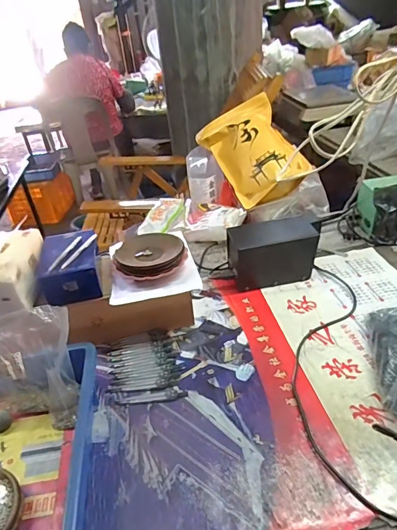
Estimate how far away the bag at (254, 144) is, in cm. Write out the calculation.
Edges: (226, 112), (282, 197)
Real size ≈ 27.8 cm
Size in the image = √((282 - 226)² + (197 - 112)²) = 102 px
Focal length ≈ 390 px
Distance from the camera = focal length × real size / size in the image = 390 × 27.8 / 102 = 106.3 cm
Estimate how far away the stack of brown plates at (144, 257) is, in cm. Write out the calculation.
Edges: (111, 259), (186, 251)
Real size ≈ 13.3 cm
Size in the image = √((186 - 111)² + (259 - 251)²) = 75 px
Distance from the camera = focal length × real size / size in the image = 390 × 13.3 / 75 = 69.2 cm
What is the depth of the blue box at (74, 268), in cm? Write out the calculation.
Edges: (67, 233), (67, 305)
Real size ≈ 12.6 cm
Size in the image = 305 - 233 = 72 px
Distance from the camera = focal length × real size / size in the image = 390 × 12.6 / 72 = 68.2 cm
